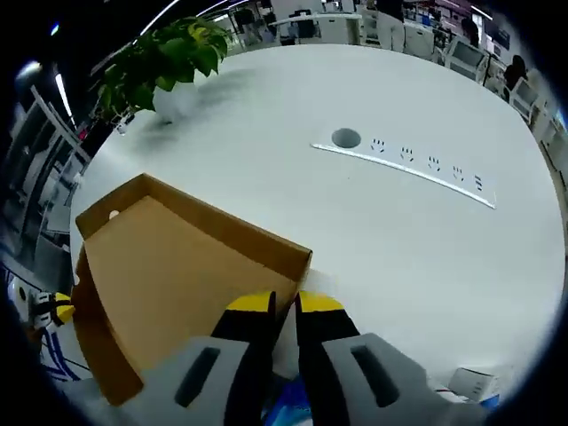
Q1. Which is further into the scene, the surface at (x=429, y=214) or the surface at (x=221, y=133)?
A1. surface at (x=221, y=133)

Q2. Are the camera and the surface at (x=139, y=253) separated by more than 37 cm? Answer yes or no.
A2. No

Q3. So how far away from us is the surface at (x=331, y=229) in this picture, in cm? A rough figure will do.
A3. 18

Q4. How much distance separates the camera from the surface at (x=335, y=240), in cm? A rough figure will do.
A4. 18

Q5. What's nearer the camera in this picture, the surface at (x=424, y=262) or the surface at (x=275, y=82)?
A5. surface at (x=424, y=262)

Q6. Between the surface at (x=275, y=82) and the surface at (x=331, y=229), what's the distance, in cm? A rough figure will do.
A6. 37

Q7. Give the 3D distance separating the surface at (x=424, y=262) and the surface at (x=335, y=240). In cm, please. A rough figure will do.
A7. 10

